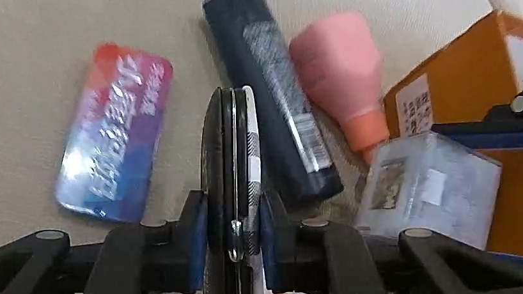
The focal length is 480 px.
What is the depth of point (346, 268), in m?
0.080
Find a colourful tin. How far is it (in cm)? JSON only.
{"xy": [116, 136], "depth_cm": 20.0}
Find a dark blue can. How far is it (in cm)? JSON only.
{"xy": [269, 104], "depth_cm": 22.0}
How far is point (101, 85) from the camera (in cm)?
20.8
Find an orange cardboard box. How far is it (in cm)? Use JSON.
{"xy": [493, 72], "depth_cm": 19.3}
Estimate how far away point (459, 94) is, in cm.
21.3
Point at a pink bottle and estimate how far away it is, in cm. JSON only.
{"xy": [339, 66], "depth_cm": 22.9}
